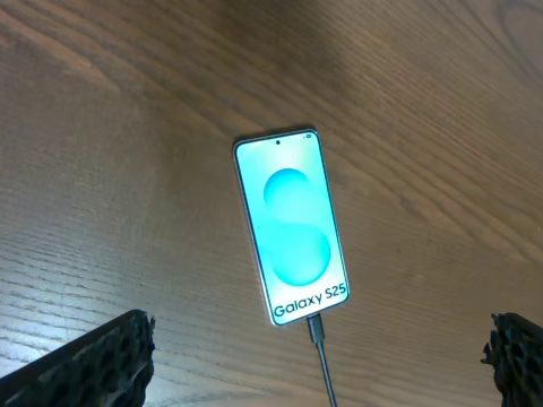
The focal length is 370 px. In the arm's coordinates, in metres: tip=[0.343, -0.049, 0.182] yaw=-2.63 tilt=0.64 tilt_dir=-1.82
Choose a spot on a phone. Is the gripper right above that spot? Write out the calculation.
Phone: pixel (278, 158)
Going straight down, the gripper lands at: (197, 247)
Offset right in the image ~ 0.058 m
Offset up in the image ~ 0.066 m
Image right, in the arm's axes = (cos(yaw), sin(yaw)) = (cos(-2.63), sin(-2.63)) = (-0.872, -0.490)
Image up, in the arm's axes = (-sin(yaw), cos(yaw)) = (0.490, -0.872)
Move = offset right * image right + offset up * image up = 0.058 * (-0.872, -0.490) + 0.066 * (0.490, -0.872) = (-0.018, -0.086) m
Target = tip + move = (0.343, -0.049) + (-0.018, -0.086) = (0.325, -0.135) m
Distance to move = sqrt((-0.018)**2 + (-0.086)**2) = 0.088 m
Lined up (within 0.02 m)? 0.088 >= 0.02, so no
